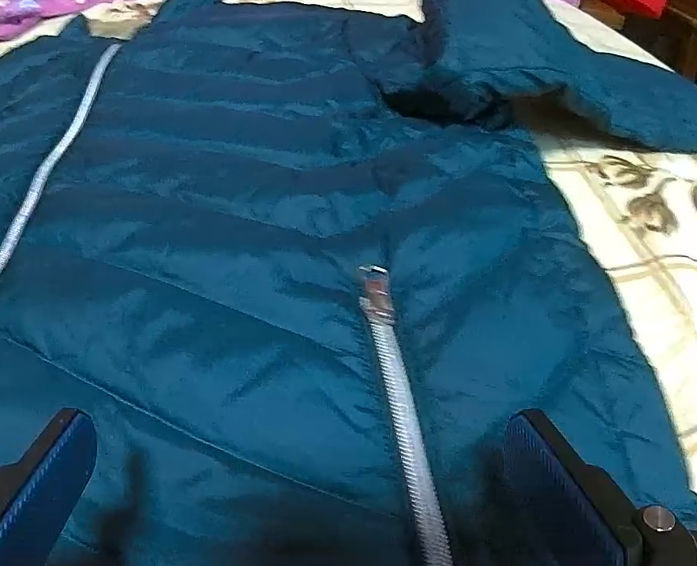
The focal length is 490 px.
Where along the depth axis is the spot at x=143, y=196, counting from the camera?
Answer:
8.7 inches from the camera.
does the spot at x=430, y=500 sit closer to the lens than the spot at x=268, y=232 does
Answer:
yes
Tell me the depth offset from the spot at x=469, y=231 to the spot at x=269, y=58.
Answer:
Estimated 5.6 inches.
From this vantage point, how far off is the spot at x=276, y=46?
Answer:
I'd estimate 14.3 inches.
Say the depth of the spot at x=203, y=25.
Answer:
It's roughly 15.3 inches from the lens.
